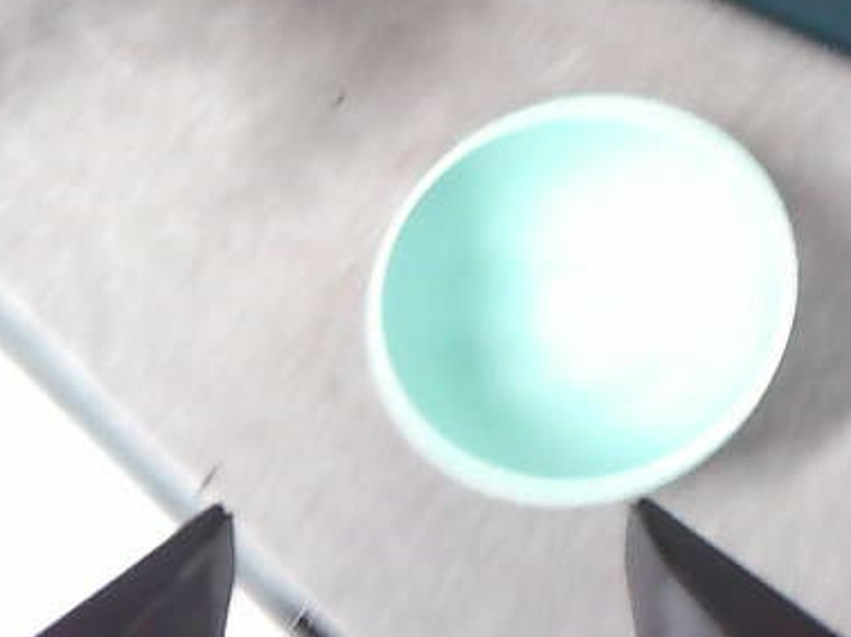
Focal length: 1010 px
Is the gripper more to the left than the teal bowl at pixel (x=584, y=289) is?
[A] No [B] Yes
[B]
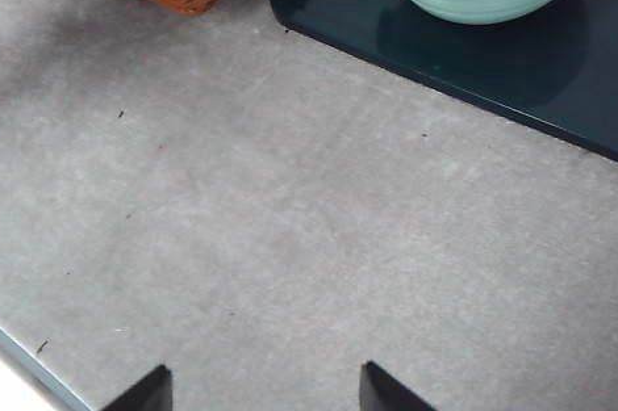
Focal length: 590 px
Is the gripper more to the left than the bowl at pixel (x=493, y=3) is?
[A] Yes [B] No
[A]
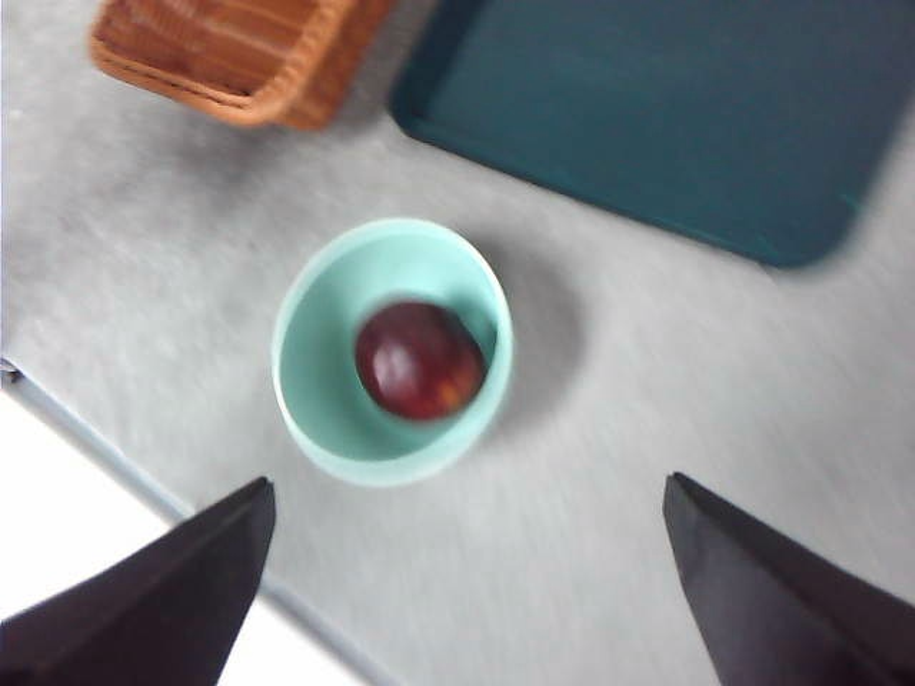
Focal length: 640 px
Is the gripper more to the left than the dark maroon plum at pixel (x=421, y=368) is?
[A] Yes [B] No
[B]
